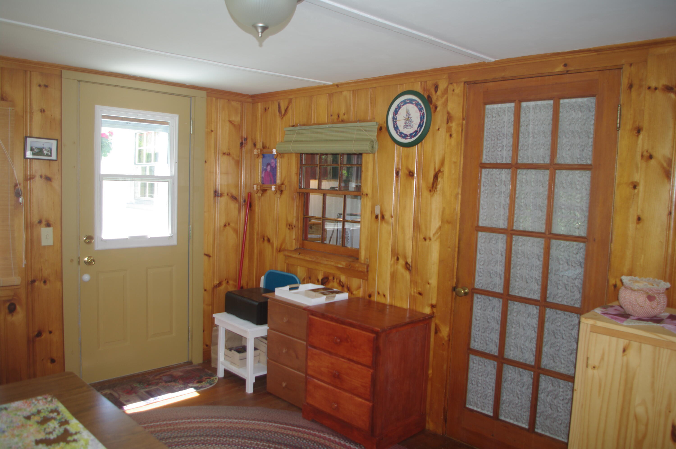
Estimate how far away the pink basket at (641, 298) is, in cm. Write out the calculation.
Edge pixels: (618, 297), (666, 297)
Real size ≈ 19.8 cm
Size in the image = 666 - 618 = 48 px
Focal length ≈ 510 px
Depth = focal length * real size / size in the image = 510 * 19.8 / 48 = 210.4 cm
